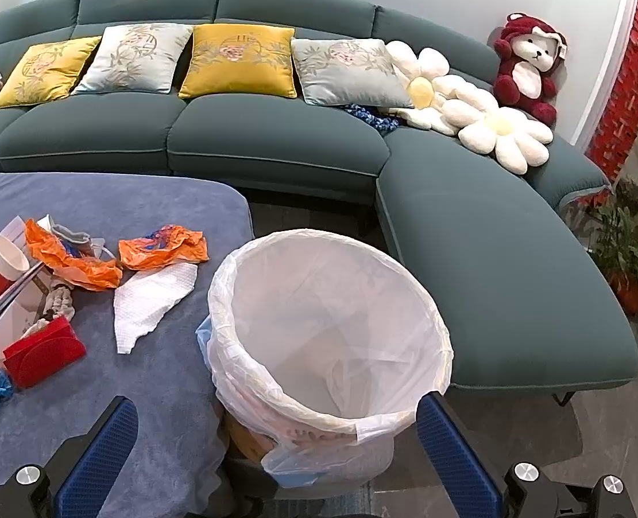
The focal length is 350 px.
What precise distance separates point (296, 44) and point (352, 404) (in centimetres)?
140.1

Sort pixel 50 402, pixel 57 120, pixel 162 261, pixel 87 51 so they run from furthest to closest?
pixel 87 51
pixel 57 120
pixel 162 261
pixel 50 402

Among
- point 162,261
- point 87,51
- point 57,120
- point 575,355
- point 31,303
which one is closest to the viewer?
point 31,303

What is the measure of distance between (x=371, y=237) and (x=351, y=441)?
3.899 ft

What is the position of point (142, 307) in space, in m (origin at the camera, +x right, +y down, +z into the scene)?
(-0.215, 0.056, 0.395)

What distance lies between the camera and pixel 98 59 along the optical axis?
1.11 meters

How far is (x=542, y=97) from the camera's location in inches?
60.97

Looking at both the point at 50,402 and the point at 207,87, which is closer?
the point at 50,402

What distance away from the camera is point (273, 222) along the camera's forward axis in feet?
4.41

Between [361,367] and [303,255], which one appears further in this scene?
[361,367]

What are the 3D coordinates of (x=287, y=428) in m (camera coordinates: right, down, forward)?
(-0.026, 0.150, 0.291)

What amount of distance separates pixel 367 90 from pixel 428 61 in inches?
18.98

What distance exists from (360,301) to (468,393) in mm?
338

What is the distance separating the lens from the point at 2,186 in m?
0.54

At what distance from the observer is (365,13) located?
4.610 feet

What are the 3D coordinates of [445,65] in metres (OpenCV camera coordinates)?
(0.630, -0.944, 1.467)

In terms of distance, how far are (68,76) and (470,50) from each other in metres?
1.89

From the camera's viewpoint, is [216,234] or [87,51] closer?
[216,234]

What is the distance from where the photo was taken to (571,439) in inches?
35.78

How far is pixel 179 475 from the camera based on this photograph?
0.27 m

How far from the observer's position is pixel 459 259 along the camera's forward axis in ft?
2.44

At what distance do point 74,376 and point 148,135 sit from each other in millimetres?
914

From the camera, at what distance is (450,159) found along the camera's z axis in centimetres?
116.9
